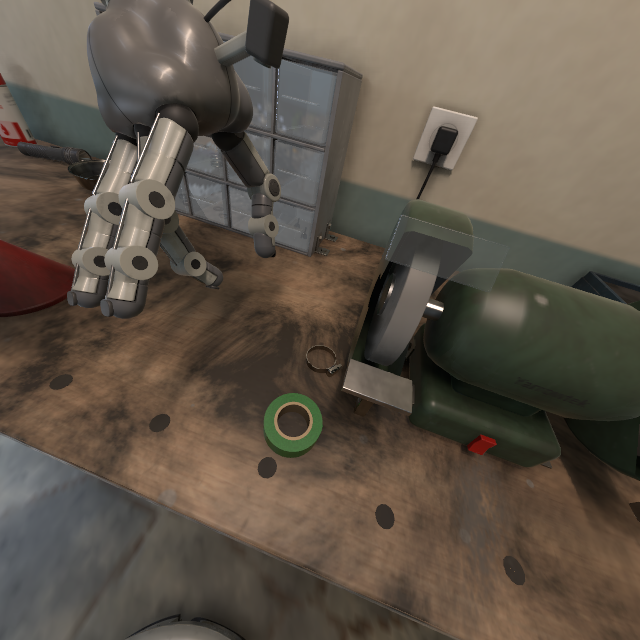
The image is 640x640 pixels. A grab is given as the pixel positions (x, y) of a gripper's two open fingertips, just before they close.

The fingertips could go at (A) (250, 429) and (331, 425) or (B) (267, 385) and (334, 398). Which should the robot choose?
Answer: A

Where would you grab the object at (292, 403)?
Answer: [[255, 417], [329, 435]]

